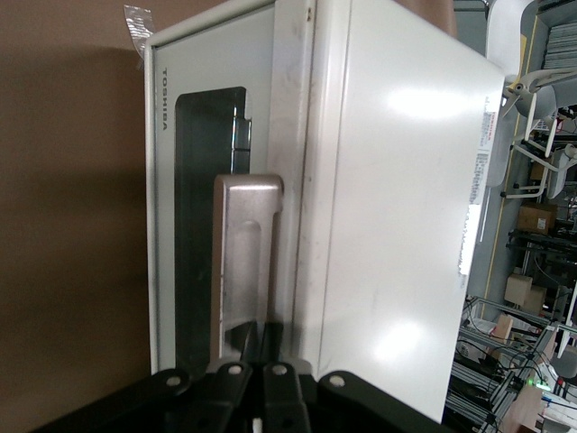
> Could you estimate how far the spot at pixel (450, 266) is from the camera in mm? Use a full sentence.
Seen from the camera, the spot at pixel (450, 266) lies at a depth of 253 mm.
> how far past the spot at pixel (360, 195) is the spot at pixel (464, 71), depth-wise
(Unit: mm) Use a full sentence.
Along the optical axis, the spot at pixel (464, 71) is offset behind the spot at pixel (360, 195) by 51 mm.
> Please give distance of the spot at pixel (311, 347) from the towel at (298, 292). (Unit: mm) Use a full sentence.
I don't see the towel anywhere in the frame.
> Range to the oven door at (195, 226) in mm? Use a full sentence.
The z-distance from the camera to the oven door at (195, 226) is 220 mm.
